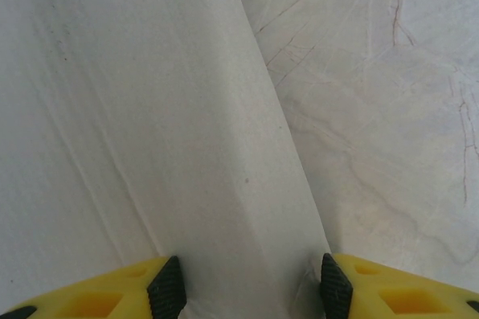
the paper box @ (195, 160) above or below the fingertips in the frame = Above
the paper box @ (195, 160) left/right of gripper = Left
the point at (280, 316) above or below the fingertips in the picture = Below
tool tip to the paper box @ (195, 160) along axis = 1.7 cm
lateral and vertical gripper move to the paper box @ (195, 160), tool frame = 1.6 cm to the left, 2.8 cm up
